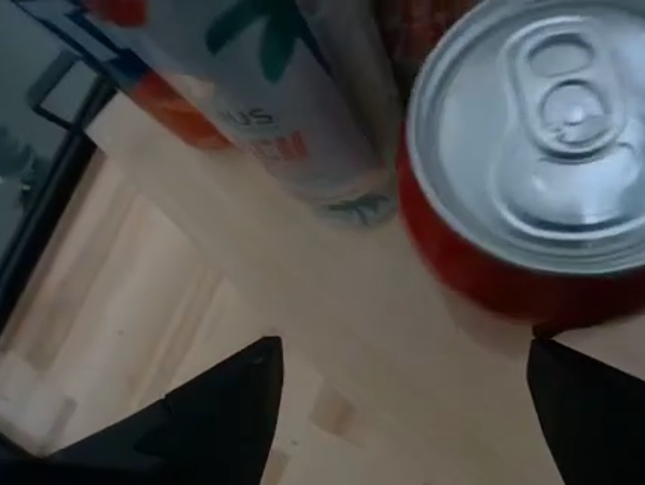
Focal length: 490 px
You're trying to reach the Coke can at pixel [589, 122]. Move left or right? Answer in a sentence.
With the gripper as reference, the Coke can at pixel [589, 122] sits to the right.
